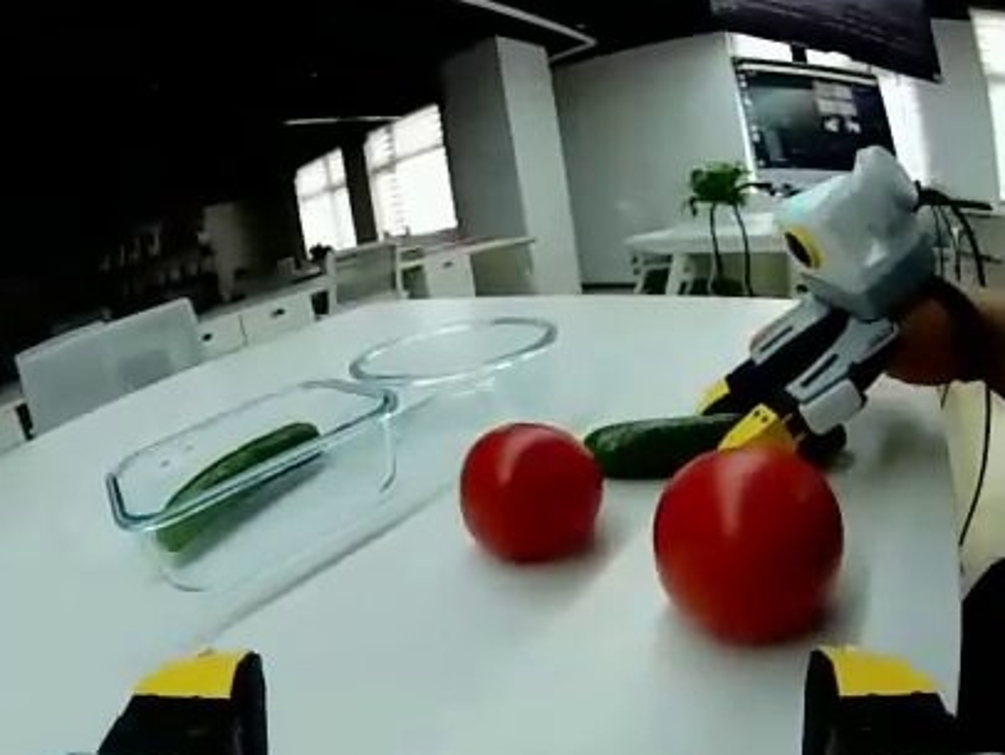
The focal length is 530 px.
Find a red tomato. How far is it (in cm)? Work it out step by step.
Position in the image: (528, 478)
Endpoints: (461, 492), (600, 492)
Apparent size = 600 - 461 = 139 px
Real size ≈ 6.4 cm
Distance = focal length × real size / apparent size = 530 × 6.4 / 139 = 24.4 cm
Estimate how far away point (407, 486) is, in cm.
33.7
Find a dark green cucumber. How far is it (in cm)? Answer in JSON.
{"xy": [649, 449], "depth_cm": 30.0}
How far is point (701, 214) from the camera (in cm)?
269.9
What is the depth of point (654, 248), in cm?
218.8
